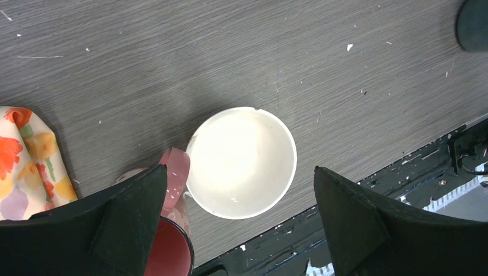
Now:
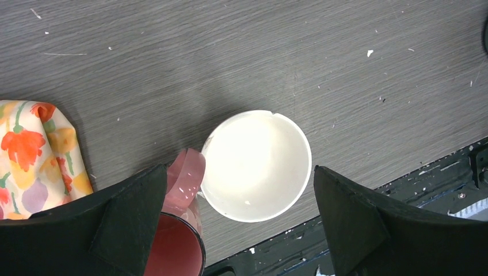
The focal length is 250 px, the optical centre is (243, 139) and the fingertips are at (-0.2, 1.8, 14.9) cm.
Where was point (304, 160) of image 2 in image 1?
[290, 155]
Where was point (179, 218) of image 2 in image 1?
[166, 219]
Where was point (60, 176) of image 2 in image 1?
[41, 183]
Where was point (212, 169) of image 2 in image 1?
[198, 167]
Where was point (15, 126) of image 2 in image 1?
out of view
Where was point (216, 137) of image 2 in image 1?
[200, 136]
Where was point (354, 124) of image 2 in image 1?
[338, 117]
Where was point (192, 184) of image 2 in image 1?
[177, 184]
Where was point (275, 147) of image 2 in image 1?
[260, 143]
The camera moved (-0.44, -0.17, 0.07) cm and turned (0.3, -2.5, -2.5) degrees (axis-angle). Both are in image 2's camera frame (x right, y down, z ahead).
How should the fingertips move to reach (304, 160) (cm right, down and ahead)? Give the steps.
Match in image 1: (290, 155)
Lens distortion: small
Without the rotation = (290, 155) rotated by (-0.3, 2.5, 2.5) degrees = (301, 159)
Shift in x = 301 - 304 = -3 px, too small to triangulate
Estimated depth ≈ 26.0 cm
Right of the camera = (x - centre x) × depth / focal length = (304 - 243) × 26.0 / 250 = 6.3 cm
Down from the camera = (y - centre y) × depth / focal length = (160 - 139) × 26.0 / 250 = 2.2 cm
Offset = (right, down, depth) - fingertips = (6.3, 2.2, 26.0) - (-0.2, 1.8, 14.9) = (6.5, 0.4, 11.1) cm
Is that point where the fingertips would close? no
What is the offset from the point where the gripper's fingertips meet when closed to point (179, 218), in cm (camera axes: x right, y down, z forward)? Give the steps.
Match in image 1: (166, 219)
Lens distortion: small
Without the rotation = (166, 219) rotated by (-0.3, 2.5, 2.5) degrees = (174, 216)
Shift in x = 174 - 179 = -5 px, too small to triangulate
Estimated depth ≈ 18.1 cm
Right of the camera = (x - centre x) × depth / focal length = (179 - 243) × 18.1 / 250 = -4.6 cm
Down from the camera = (y - centre y) × depth / focal length = (218 - 139) × 18.1 / 250 = 5.7 cm
Offset = (right, down, depth) - fingertips = (-4.6, 5.7, 18.1) - (-0.2, 1.8, 14.9) = (-4.4, 3.9, 3.2) cm
Is that point where the fingertips would close? no
